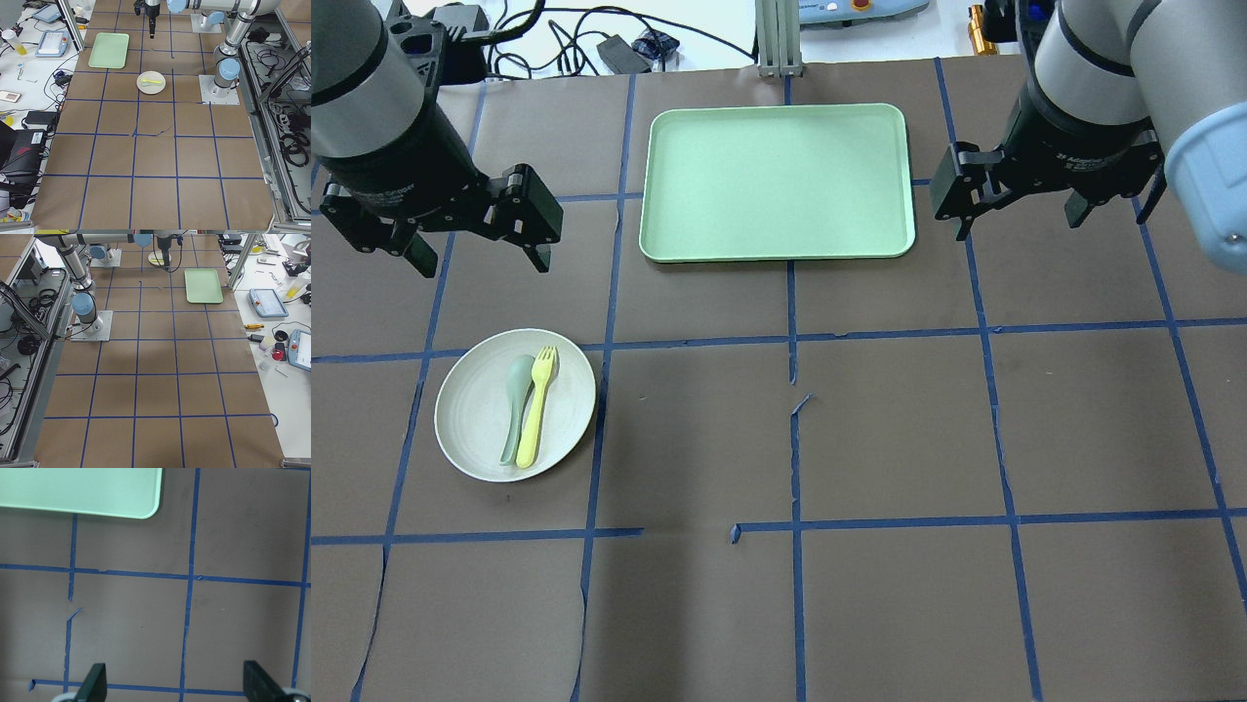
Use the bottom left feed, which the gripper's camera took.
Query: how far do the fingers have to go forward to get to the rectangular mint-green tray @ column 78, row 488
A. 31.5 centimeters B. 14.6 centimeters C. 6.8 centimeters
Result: A. 31.5 centimeters
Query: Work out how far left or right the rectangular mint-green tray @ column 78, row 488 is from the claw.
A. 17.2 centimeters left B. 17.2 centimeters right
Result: A. 17.2 centimeters left
